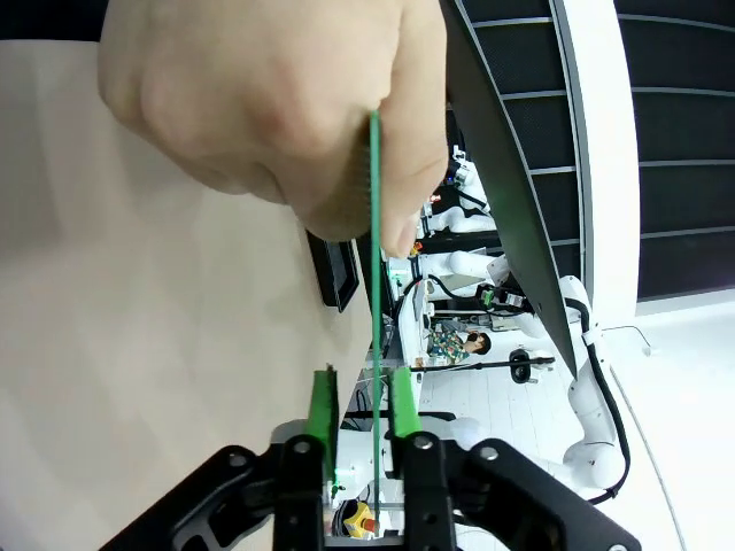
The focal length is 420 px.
nearer the camera, the point at [85, 528] or the point at [569, 412]: The point at [85, 528]
camera range to the point at [24, 144]: 18 centimetres
measured depth of the point at [574, 92]: 377 centimetres
measured depth of the point at [643, 148]: 384 centimetres
the point at [559, 429] observed depth: 326 centimetres
